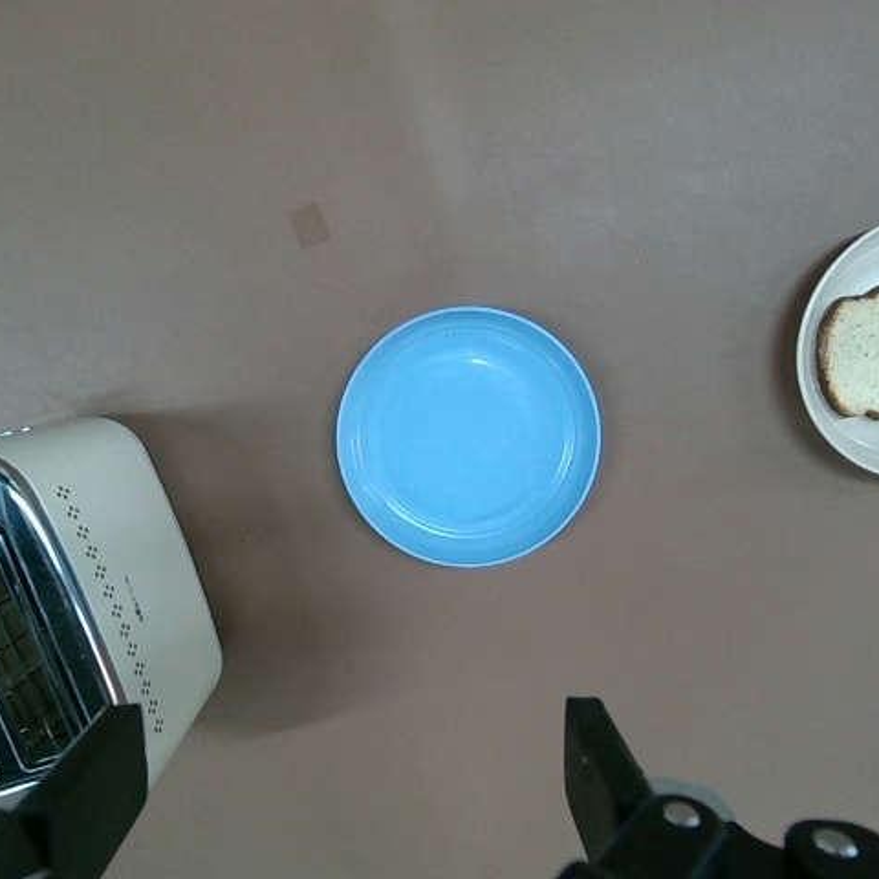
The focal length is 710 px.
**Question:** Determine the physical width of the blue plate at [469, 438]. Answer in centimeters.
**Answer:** 19.8 cm.

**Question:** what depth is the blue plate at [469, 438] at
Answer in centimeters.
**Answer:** 55.0 cm.

